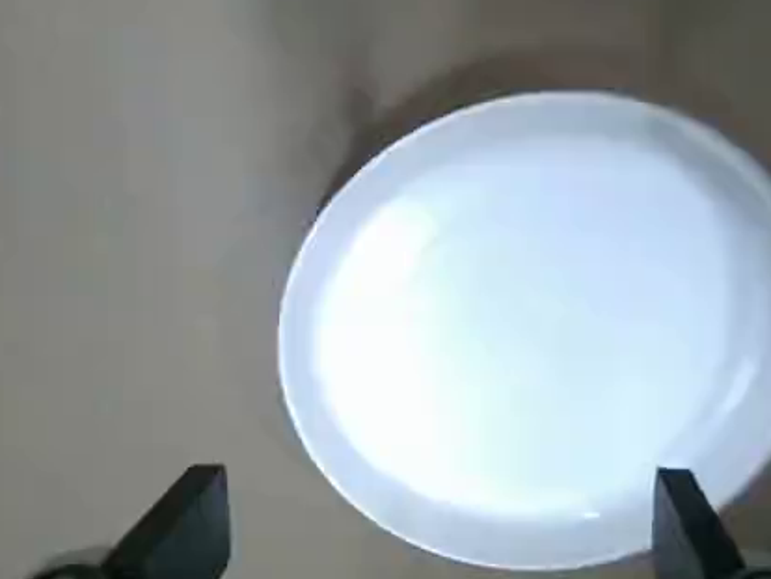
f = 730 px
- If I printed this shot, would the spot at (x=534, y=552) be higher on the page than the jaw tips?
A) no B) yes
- A) no
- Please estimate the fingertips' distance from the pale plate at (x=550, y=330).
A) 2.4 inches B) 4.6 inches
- B) 4.6 inches
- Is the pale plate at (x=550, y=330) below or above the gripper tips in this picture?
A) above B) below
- A) above
